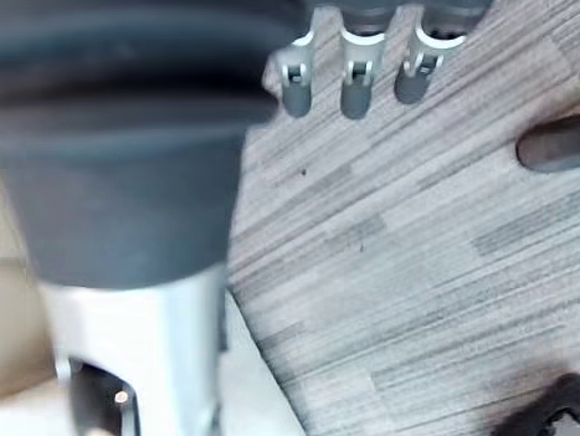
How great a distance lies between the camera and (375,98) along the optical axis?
587 mm

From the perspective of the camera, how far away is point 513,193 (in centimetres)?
52.2

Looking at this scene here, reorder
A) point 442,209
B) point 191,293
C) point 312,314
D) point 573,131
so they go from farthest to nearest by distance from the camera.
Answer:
point 312,314, point 442,209, point 573,131, point 191,293

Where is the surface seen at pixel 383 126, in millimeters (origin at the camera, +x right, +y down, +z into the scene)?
(149, -147, 586)

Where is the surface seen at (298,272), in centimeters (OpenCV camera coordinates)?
(1.6, 9.8, 67.0)

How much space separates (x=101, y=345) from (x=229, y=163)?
0.036 meters

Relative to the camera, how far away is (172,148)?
0.167 feet

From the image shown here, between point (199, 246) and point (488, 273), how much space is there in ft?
1.881

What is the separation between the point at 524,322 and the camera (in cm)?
53.1

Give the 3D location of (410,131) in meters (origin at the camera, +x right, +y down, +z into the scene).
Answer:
(0.187, -0.135, 0.570)

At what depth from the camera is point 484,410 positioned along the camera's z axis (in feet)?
1.848

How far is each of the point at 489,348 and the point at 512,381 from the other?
0.054 m

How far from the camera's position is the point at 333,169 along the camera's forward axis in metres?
0.627

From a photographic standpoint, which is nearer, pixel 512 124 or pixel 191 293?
pixel 191 293

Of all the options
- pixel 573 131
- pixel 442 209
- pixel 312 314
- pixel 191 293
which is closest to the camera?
pixel 191 293

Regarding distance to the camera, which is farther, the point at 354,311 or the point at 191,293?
the point at 354,311

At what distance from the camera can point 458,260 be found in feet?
1.835

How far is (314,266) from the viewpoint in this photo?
0.656 m

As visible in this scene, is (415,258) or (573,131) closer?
(573,131)

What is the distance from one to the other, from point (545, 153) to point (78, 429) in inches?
22.22

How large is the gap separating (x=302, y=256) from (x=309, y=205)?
9.2 centimetres

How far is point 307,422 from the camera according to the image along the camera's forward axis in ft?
2.248
